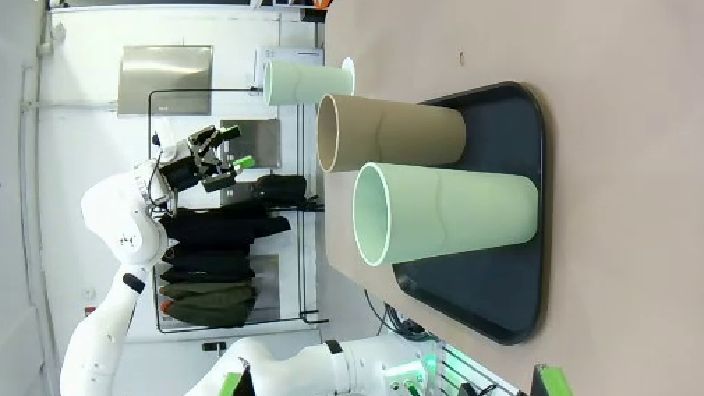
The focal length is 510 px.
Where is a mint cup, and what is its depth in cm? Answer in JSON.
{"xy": [413, 211], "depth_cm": 39.2}
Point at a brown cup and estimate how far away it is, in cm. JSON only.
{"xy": [360, 130], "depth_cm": 50.7}
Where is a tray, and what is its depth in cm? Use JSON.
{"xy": [491, 290], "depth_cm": 54.1}
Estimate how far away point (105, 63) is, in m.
3.563
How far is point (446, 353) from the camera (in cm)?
94.1
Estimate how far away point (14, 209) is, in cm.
298.8
